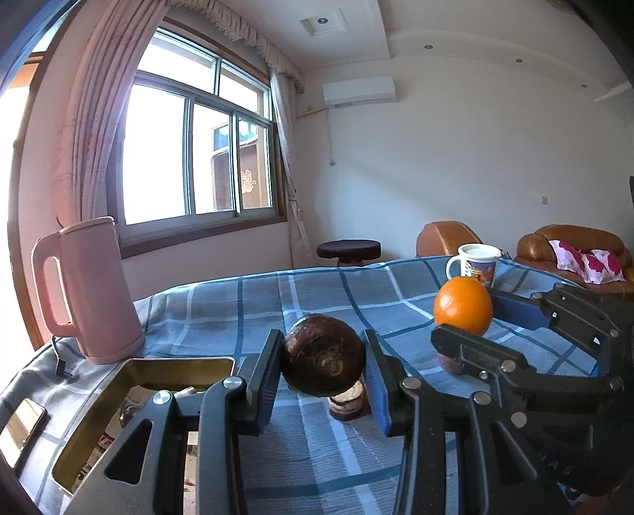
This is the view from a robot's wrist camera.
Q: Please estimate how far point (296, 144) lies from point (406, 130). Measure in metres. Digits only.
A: 1.261
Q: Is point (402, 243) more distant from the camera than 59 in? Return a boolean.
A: True
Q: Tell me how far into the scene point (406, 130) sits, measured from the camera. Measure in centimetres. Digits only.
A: 212.3
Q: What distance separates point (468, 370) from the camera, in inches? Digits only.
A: 3.6
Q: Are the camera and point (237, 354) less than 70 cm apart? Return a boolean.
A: True
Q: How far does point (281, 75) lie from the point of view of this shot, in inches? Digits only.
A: 72.6
